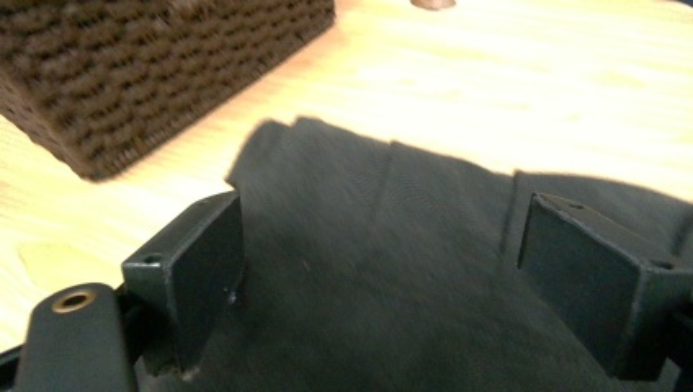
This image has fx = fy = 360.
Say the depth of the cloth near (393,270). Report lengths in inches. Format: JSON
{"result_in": 4.9}
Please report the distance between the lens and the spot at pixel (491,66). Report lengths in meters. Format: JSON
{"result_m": 0.290}
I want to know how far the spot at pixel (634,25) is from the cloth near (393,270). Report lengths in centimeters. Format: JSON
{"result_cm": 38.0}
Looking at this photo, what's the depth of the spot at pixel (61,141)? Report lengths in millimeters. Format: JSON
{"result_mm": 186}
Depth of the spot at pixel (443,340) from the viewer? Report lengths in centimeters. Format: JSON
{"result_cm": 11.7}
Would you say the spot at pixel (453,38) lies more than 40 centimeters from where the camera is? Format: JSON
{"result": false}
